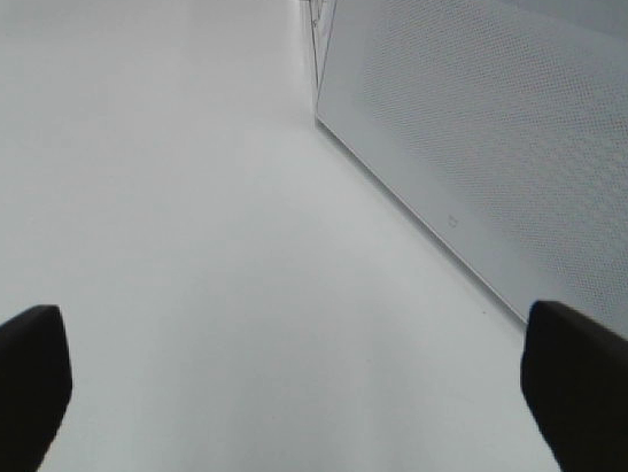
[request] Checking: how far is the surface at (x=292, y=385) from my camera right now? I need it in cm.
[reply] 35.1 cm
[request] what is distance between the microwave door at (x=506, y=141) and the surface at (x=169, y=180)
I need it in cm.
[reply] 25.3 cm
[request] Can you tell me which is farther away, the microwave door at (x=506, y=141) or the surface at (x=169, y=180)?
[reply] the surface at (x=169, y=180)
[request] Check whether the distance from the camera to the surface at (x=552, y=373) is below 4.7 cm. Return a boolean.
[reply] false
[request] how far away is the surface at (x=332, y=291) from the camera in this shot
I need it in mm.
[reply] 398 mm
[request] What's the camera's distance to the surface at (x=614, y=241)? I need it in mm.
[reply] 315 mm
